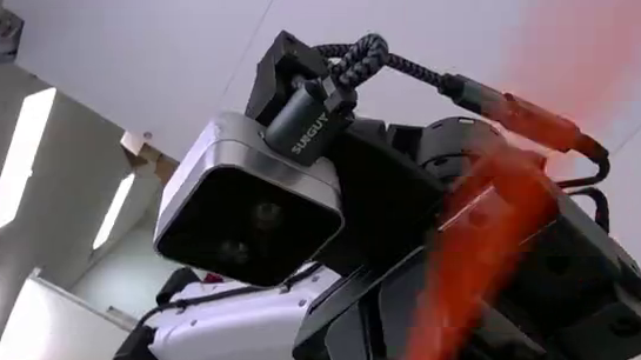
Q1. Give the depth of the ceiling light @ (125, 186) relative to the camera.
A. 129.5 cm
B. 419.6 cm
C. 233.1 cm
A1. B

